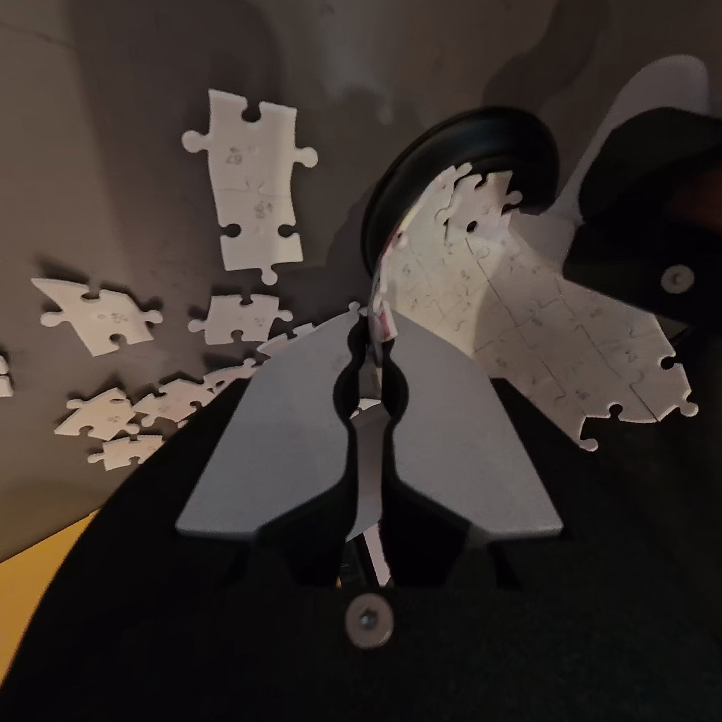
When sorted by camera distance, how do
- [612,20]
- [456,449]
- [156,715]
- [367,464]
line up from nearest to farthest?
[156,715], [456,449], [612,20], [367,464]

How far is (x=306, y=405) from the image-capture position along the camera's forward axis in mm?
88

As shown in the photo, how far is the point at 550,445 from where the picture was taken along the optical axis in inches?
3.04

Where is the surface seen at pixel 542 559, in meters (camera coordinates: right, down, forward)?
(0.027, 0.030, 0.059)

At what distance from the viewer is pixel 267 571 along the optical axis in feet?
0.193

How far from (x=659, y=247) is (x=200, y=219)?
13.1 centimetres

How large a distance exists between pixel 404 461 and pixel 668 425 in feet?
1.280

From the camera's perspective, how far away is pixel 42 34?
89 millimetres

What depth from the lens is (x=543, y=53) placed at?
124 millimetres

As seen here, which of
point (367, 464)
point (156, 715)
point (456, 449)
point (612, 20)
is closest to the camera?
point (156, 715)

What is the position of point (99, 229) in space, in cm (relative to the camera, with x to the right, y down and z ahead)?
(-8.1, -4.1, 12.6)

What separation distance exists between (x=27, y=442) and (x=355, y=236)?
177 millimetres

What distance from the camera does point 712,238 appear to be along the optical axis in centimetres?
8.2

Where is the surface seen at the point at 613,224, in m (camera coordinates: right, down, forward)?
(0.064, -0.035, 0.097)

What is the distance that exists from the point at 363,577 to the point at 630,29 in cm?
137.3

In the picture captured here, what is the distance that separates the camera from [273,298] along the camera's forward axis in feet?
0.547

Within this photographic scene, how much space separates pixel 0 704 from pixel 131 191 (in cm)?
11.8

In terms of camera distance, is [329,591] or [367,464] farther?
[367,464]

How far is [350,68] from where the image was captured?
111mm

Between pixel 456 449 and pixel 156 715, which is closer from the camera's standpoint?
pixel 156 715

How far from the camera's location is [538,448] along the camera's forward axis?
7.6cm
